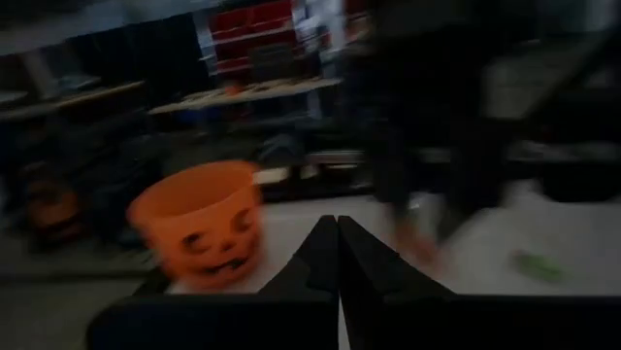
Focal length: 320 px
Operator: Distance of the surface at (173, 29) from the lens? A rough figure will do.
Robot: About 11 feet
Operator: how far is the surface at (252, 141) from the surface at (421, 158) in real life
A rough figure will do.
Robot: About 11 feet
Operator: The surface at (265, 227) — depth? A rough figure will do.
Robot: About 2 feet
Operator: Using depth, how far is the surface at (173, 29) from the surface at (265, 227)? A rough figure will do.
Robot: About 12 feet
Operator: Need to know the nearer one: the surface at (325, 20) or the surface at (82, 65).
Robot: The surface at (325, 20)
Operator: Is the surface at (241, 51) farther from the camera than the surface at (421, 158), or is it the other way around?
Robot: The surface at (241, 51)
Operator: what depth is the surface at (252, 141) at
A rough figure will do.
Robot: About 12 feet
Operator: Distance between the surface at (82, 65) and the surface at (241, 51) please
A rough figure will do.
Robot: About 6 feet
